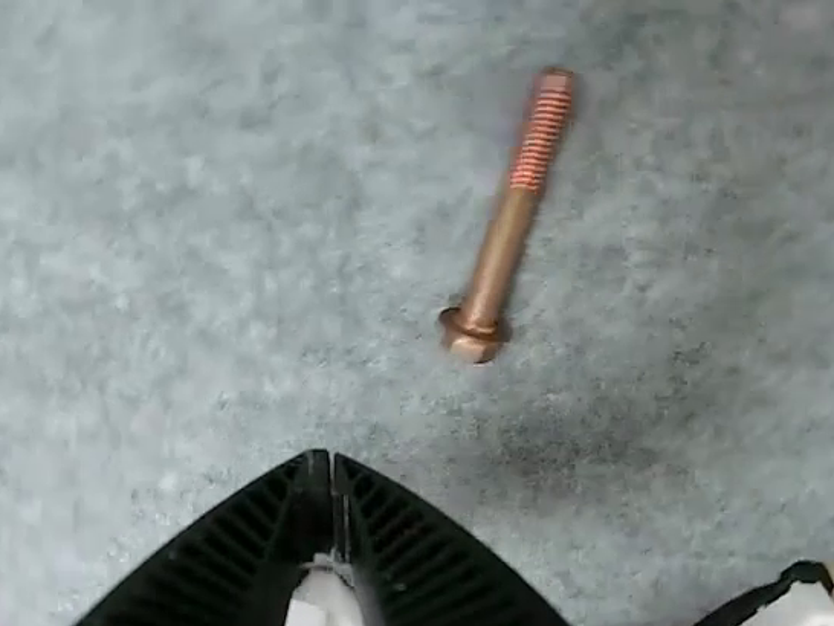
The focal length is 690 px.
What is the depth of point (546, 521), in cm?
23.9
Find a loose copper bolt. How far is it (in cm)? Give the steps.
Location: (506, 222)
Edge pixels: (463, 357), (552, 69)
Size in pixels = √((552 - 463)² + (357 - 69)²) = 301 px
Physical size ≈ 7.5 cm
Distance = focal length × physical size / size in pixels = 690 × 7.5 / 301 = 17.2 cm
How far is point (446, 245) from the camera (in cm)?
18.6
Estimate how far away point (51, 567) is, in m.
0.26
